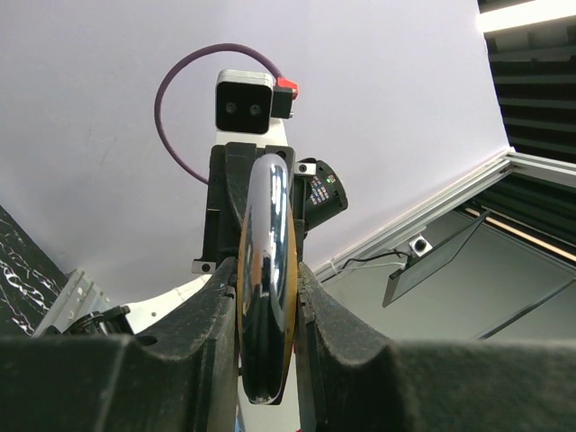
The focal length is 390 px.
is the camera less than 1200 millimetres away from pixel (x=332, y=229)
Yep

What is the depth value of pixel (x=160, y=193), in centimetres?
75 centimetres

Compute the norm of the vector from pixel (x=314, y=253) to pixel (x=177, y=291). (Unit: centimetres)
37 centimetres

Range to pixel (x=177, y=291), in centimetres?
57 centimetres

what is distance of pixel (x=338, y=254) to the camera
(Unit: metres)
0.88 metres

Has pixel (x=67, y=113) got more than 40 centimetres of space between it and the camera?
Yep

